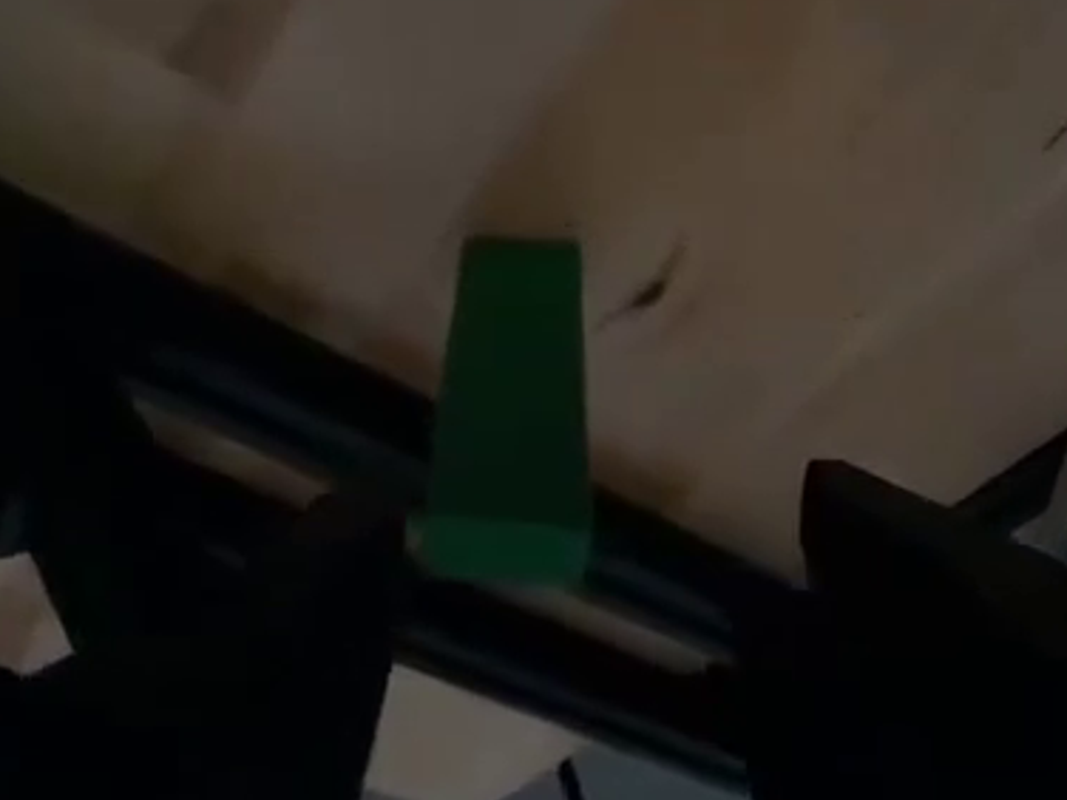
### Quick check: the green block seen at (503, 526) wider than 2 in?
no

